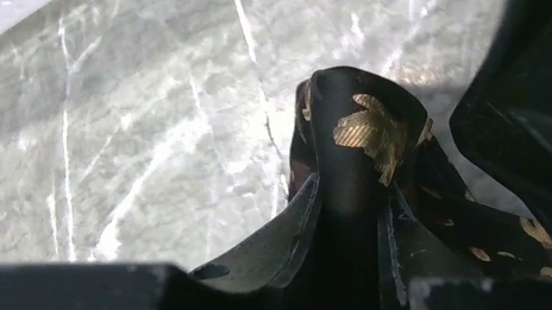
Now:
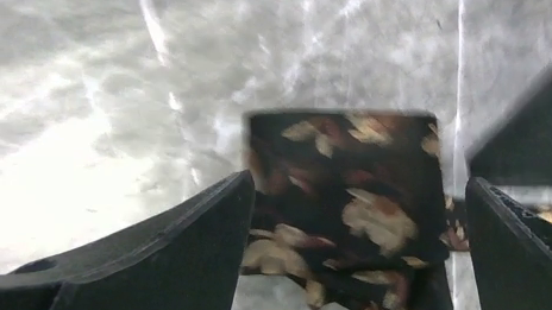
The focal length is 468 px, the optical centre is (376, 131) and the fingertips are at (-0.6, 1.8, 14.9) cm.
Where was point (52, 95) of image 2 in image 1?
[169, 96]
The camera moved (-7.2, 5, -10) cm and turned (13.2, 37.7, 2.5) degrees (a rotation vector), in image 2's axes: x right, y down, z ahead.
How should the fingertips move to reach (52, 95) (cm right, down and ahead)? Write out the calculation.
In image 1: (169, 96)
Lens distortion: small
With the camera's turn undone = (169, 96) rotated by (-13.2, -37.7, -2.5) degrees = (-502, 258)
Disparity in x = -502 - 52 = -554 px
Pixels from centre = -502 - 376 = -878 px
Depth = (focal length * move right - pixels from centre * move ahead) / disparity = (468 * (-7.2) - (-878) * (-10)) / (-554) = (-3369.6 - 8780) / (-554) = -12149.6 / (-554) = 21.9 cm
Right of the camera: about -15.4 cm
Down from the camera: about -1.7 cm
Offset = (right, down, depth) - fingertips = (-15.4, -1.7, 21.9) - (-0.6, 1.8, 14.9) = (-14.8, -3.5, 7.0) cm
Would closing now pinch that exact spot? no
